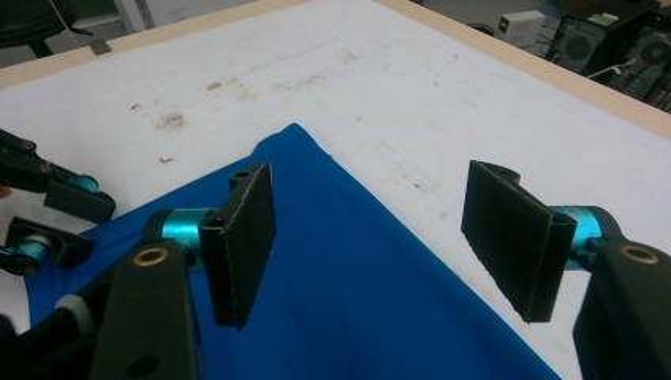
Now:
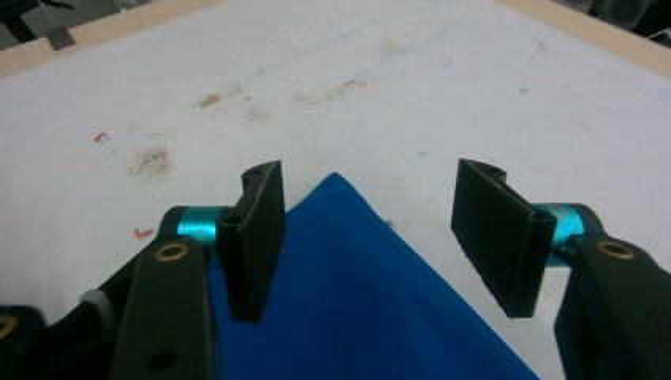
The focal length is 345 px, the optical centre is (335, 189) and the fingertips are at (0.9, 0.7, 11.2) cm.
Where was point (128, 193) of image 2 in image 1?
[155, 139]
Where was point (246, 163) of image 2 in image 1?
[238, 123]
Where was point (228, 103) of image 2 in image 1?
[227, 88]
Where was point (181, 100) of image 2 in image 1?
[193, 85]
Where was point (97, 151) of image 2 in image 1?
[133, 114]
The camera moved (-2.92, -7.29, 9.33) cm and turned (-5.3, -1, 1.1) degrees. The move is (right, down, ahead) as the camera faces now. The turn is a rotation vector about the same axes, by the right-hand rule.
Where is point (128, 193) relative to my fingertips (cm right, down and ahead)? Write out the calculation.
In image 1: (155, 139)
Lens distortion: small
Corrected for the turn = (155, 139) rotated by (5.3, 1, -1.1) degrees = (158, 110)
Parallax in y = 110 − 193 = -83 px
Pixels from centre = 110 − 189 = -79 px
Depth = (focal length × move down − pixels from centre × move ahead) ÷ parallax = (345 × (-7.29) − (-79) × 9.33) ÷ (-83) = (-2515.05 − (-737.07)) ÷ (-83) = -1777.98 ÷ (-83) = 21.4 cm
Right of the camera = (x − centre x) × depth ÷ focal length = (128 − 335) × 21.4 ÷ 345 = -12.8 cm
Down from the camera = (y − centre y) × depth ÷ focal length = (193 − 189) × 21.4 ÷ 345 = 0.2 cm
From the fingertips = (right, down, depth) − fingertips = (-12.8, 0.2, 21.4) − (0.9, 0.7, 11.2) = (-13.7, -0.5, 10.2) cm
Between the fingers? no
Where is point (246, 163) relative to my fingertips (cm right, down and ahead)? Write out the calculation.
In image 1: (238, 123)
Lens distortion: small
Corrected for the turn = (238, 123) rotated by (5.3, 1, -1.1) degrees = (241, 92)
Parallax in y = 92 − 163 = -71 px
Pixels from centre = 92 − 189 = -97 px
Depth = (focal length × move down − pixels from centre × move ahead) ÷ parallax = (345 × (-7.29) − (-97) × 9.33) ÷ (-71) = (-2515.05 − (-905.01)) ÷ (-71) = -1610.04 ÷ (-71) = 22.7 cm
Right of the camera = (x − centre x) × depth ÷ focal length = (246 − 335) × 22.7 ÷ 345 = -5.9 cm
Down from the camera = (y − centre y) × depth ÷ focal length = (163 − 189) × 22.7 ÷ 345 = -1.7 cm
From the fingertips = (right, down, depth) − fingertips = (-5.9, -1.7, 22.7) − (0.9, 0.7, 11.2) = (-6.8, -2.4, 11.5) cm
Between the fingers? no
